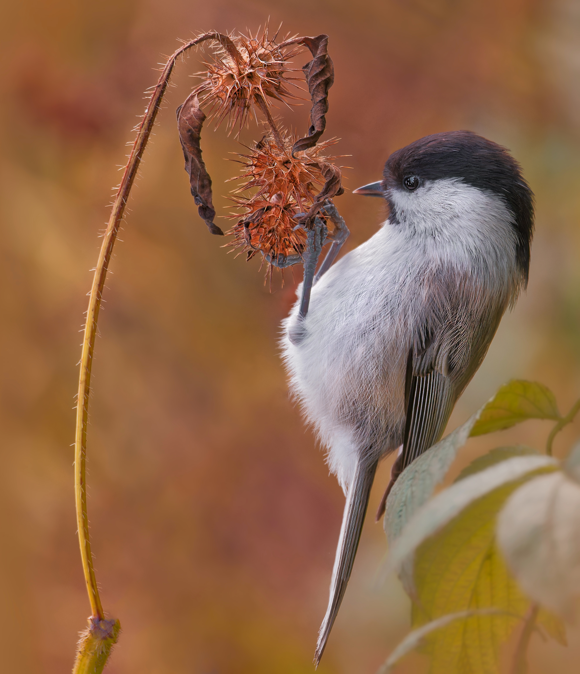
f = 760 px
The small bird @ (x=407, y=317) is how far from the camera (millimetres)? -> It's 159 millimetres away.
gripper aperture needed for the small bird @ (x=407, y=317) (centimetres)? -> 4.1 centimetres wide.
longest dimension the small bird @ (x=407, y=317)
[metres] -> It's about 0.115 metres long.
